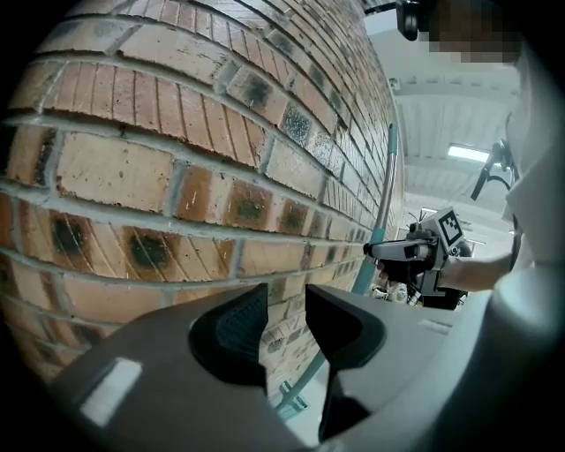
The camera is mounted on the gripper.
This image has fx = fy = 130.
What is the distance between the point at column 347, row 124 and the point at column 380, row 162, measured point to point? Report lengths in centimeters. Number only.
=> 38.7
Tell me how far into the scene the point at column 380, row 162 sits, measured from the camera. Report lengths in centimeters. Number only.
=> 49.1
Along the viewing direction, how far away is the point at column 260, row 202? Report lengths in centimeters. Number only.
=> 14.9
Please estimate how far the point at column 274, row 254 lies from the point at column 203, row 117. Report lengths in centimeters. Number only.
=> 17.5
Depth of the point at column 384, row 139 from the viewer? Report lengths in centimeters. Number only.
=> 50.3
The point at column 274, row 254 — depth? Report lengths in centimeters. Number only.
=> 18.1
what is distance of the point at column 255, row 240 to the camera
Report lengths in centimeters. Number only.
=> 15.5
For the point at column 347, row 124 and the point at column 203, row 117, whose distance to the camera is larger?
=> point at column 347, row 124
